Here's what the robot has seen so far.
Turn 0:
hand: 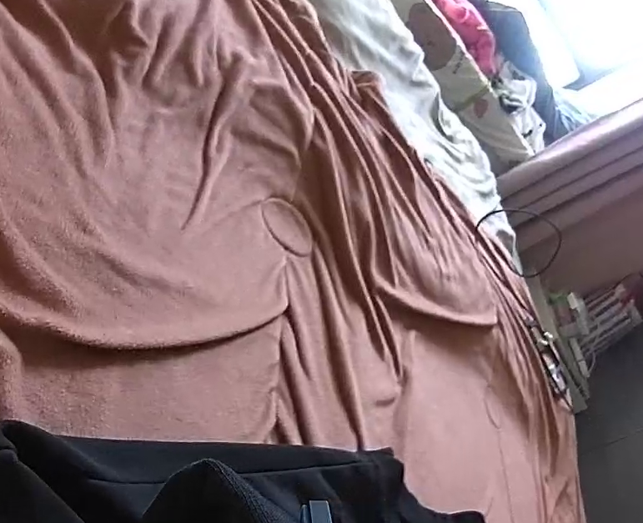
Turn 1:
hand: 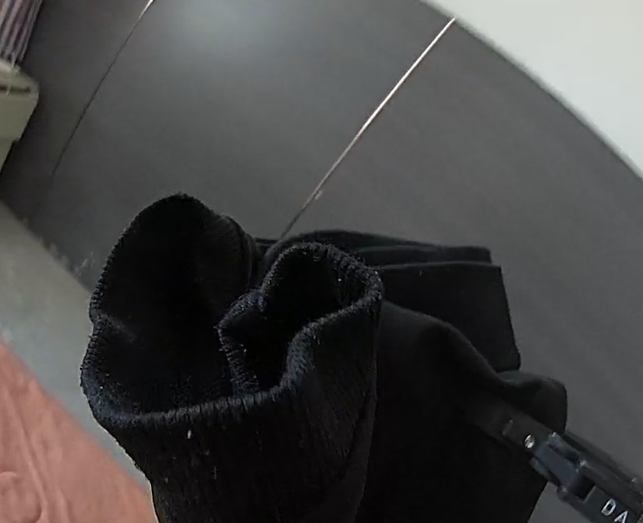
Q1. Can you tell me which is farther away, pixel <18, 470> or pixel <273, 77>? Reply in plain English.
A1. Checking pixel <18, 470> against pixel <273, 77>, the farther from the camera turns out to be pixel <273, 77>.

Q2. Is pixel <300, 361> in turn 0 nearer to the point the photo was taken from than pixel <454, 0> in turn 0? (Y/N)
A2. Y

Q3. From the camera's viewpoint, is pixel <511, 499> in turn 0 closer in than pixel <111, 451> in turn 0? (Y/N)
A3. N

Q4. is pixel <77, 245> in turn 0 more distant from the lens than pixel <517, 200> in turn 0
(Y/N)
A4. N

